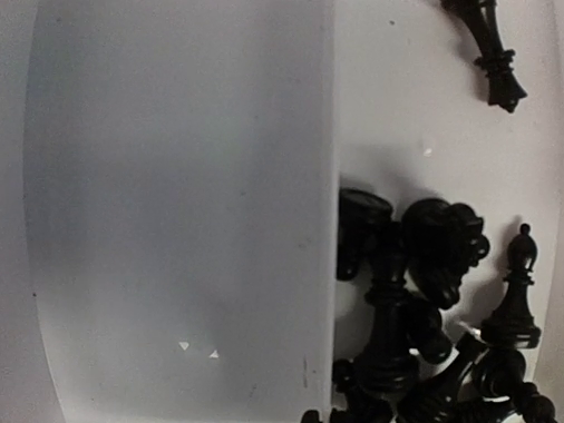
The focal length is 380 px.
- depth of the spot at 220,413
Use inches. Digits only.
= 4.5
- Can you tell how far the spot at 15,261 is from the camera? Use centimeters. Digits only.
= 10.6
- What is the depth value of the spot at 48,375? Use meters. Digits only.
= 0.117
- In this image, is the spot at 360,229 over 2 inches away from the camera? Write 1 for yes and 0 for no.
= 1
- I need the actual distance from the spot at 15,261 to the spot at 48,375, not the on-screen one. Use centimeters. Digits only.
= 4.7
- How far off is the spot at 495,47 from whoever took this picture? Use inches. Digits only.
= 3.7
